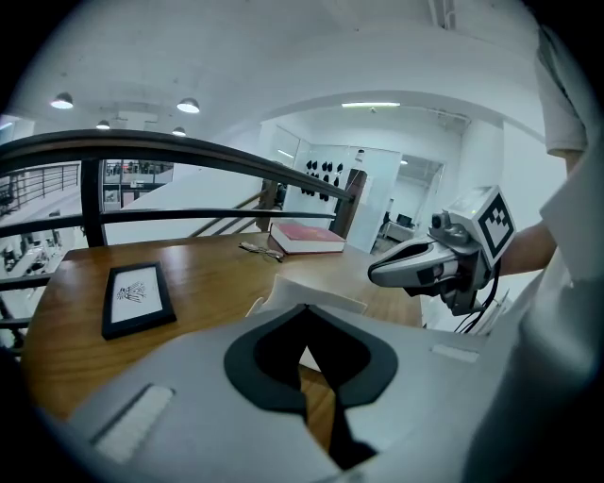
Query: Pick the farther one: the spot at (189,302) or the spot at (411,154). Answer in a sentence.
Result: Checking the spot at (189,302) against the spot at (411,154), the farther from the camera turns out to be the spot at (411,154).
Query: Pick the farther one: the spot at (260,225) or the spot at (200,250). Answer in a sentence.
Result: Checking the spot at (260,225) against the spot at (200,250), the farther from the camera turns out to be the spot at (260,225).
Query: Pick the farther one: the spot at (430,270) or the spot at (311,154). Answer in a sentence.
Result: Checking the spot at (430,270) against the spot at (311,154), the farther from the camera turns out to be the spot at (311,154).
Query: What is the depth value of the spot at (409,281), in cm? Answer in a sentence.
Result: Measured from the camera, the spot at (409,281) is 13.0 centimetres away.
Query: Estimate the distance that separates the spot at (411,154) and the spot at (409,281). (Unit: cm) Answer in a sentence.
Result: The spot at (411,154) and the spot at (409,281) are 342.2 centimetres apart.
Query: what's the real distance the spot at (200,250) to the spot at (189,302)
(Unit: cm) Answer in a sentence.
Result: distance from the spot at (200,250) to the spot at (189,302) is roughly 17.5 centimetres
